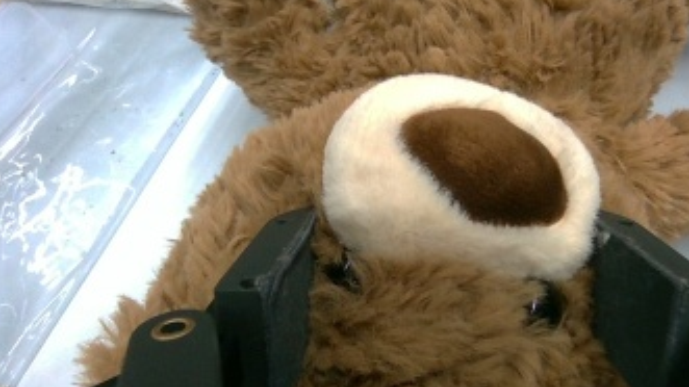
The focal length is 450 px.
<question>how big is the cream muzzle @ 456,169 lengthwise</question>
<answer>~55 millimetres</answer>
